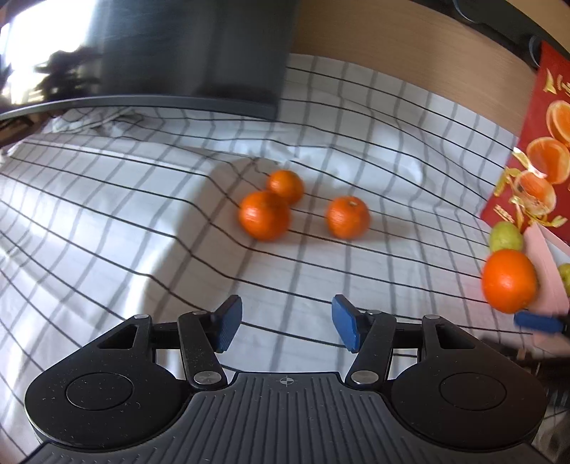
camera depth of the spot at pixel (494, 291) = 0.212 m
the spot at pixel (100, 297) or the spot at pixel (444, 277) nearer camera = the spot at pixel (100, 297)
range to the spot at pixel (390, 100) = 0.351 m
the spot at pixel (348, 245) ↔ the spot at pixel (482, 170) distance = 0.324 m
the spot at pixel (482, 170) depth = 0.368 m
